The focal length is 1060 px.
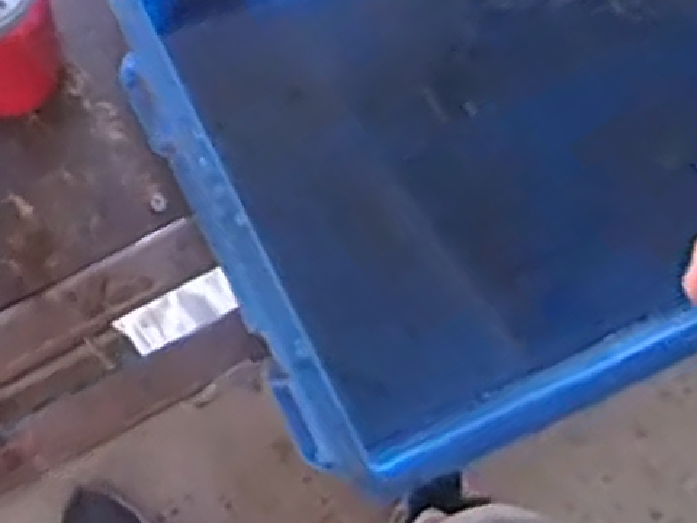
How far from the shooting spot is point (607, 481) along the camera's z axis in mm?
1511

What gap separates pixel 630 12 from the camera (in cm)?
75.0

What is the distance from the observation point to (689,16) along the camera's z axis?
73.6 centimetres

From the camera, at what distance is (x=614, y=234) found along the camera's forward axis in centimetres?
79.1

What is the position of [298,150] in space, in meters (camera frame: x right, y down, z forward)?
(-0.033, -0.069, 0.665)

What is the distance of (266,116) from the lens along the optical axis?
0.648 metres

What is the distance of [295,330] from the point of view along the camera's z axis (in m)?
0.537

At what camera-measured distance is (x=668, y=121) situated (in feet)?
2.510

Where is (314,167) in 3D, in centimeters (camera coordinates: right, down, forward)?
(-2.4, -5.9, 67.4)

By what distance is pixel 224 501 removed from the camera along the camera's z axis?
54.71 inches

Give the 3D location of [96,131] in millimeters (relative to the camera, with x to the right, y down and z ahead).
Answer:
(-163, -84, 671)

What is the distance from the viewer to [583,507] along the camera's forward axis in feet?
4.880
